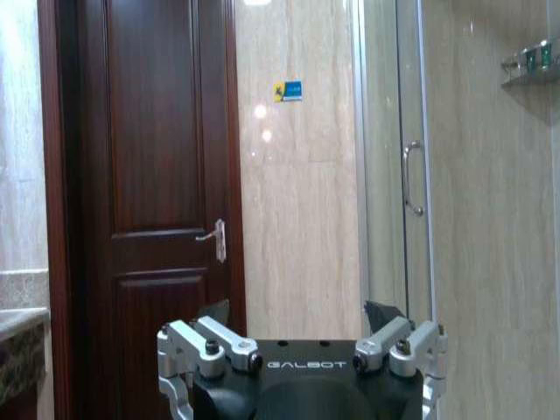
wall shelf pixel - (528, 66)
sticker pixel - (287, 90)
